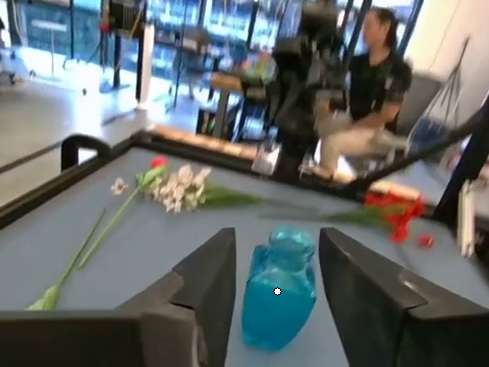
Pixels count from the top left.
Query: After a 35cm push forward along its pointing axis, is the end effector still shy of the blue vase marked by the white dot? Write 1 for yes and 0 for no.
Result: 0
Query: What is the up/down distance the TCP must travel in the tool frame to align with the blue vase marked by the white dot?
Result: Down 14cm.
